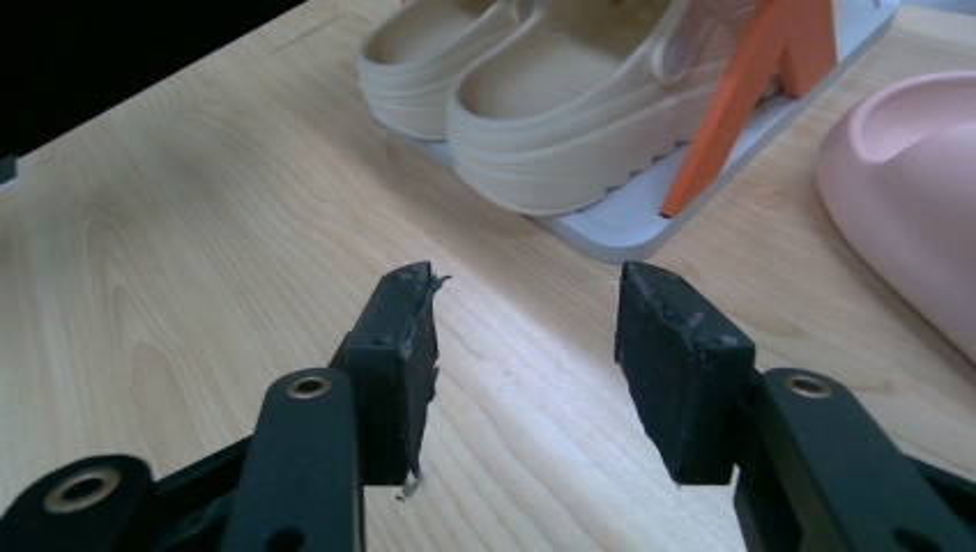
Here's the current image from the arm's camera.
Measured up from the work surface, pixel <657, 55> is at 6.9 centimeters.
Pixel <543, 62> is 4.9 centimeters above the work surface.
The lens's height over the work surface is 19.2 centimeters.
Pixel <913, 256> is 2.2 centimeters above the work surface.
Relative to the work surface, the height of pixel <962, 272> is 2.8 centimeters.
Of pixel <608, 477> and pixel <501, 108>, pixel <501, 108> is higher.
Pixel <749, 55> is 7.1 centimeters above the work surface.
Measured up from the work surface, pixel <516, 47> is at 6.1 centimeters.
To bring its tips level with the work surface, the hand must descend 10.0 centimeters.
